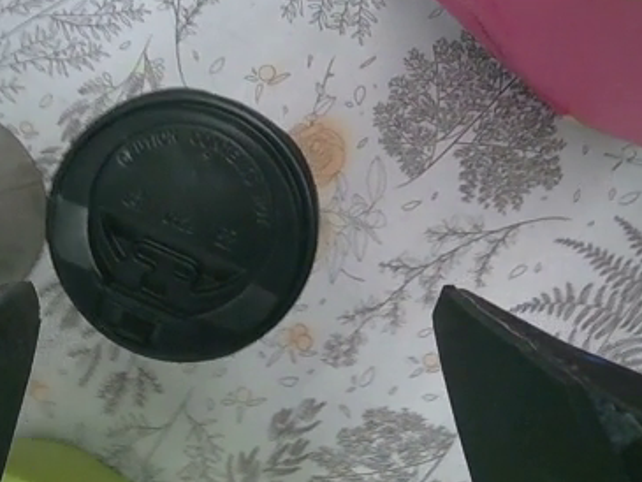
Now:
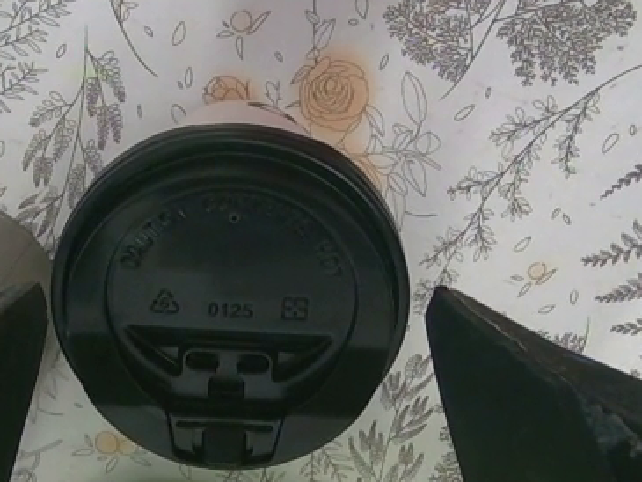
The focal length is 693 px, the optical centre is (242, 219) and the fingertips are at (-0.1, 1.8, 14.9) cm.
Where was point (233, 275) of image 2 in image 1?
[190, 197]
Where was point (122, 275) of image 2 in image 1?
[114, 167]
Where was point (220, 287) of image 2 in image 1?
[178, 203]
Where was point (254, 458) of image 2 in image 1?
[154, 344]
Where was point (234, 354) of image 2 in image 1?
[170, 259]
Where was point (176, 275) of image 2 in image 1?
[151, 182]
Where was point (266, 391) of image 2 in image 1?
[181, 297]
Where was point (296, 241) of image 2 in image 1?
[243, 188]
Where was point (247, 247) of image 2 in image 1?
[207, 181]
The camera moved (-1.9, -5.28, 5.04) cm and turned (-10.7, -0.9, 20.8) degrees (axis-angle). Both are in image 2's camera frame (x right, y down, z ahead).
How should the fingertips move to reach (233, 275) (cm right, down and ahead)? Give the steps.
Match in image 1: (190, 197)
Lens distortion: small
Corrected for the turn = (190, 197) rotated by (10.7, 0.9, -20.8) degrees = (172, 87)
Shift in y = 87 - 275 = -188 px
Pixels from centre = 87 - 219 = -132 px
Depth = (focal length * move down - pixels from centre * move ahead) / shift = (693 * (-5.28) - (-132) * 5.04) / (-188) = (-3659.04 - (-665.28)) / (-188) = -2993.76 / (-188) = 15.9 cm
Right of the camera = (x - centre x) * depth / focal length = (233 - 242) * 15.9 / 693 = -0.2 cm
Down from the camera = (y - centre y) * depth / focal length = (275 - 219) * 15.9 / 693 = 1.3 cm
From the fingertips = (right, down, depth) - fingertips = (-0.2, 1.3, 15.9) - (-0.1, 1.8, 14.9) = (-0.1, -0.5, 1.0) cm
Would the fingertips close on that exact spot? maybe
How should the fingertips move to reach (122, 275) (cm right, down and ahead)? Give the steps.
Match in image 1: (114, 167)
Lens distortion: small
Corrected for the turn = (114, 167) rotated by (10.7, 0.9, -20.8) degrees = (88, 86)
Shift in y = 86 - 275 = -189 px
Pixels from centre = 86 - 219 = -133 px
Depth = (focal length * move down - pixels from centre * move ahead) / shift = (693 * (-5.28) - (-133) * 5.04) / (-189) = (-3659.04 - (-670.32)) / (-189) = -2988.72 / (-189) = 15.8 cm
Right of the camera = (x - centre x) * depth / focal length = (122 - 242) * 15.8 / 693 = -2.7 cm
Down from the camera = (y - centre y) * depth / focal length = (275 - 219) * 15.8 / 693 = 1.3 cm
From the fingertips = (right, down, depth) - fingertips = (-2.7, 1.3, 15.8) - (-0.1, 1.8, 14.9) = (-2.6, -0.5, 0.9) cm
Would the fingertips close on that exact spot? maybe
